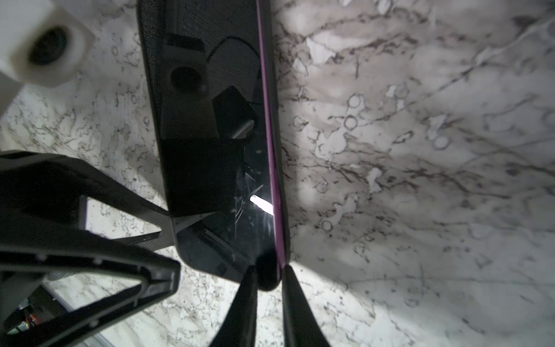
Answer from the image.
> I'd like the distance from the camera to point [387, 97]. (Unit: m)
~0.077m
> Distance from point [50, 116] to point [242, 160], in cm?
~19.7cm
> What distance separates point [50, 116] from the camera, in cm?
~17.1cm
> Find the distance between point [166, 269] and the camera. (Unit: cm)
~9.4cm
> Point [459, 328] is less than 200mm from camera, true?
Yes
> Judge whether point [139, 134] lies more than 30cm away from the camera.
No
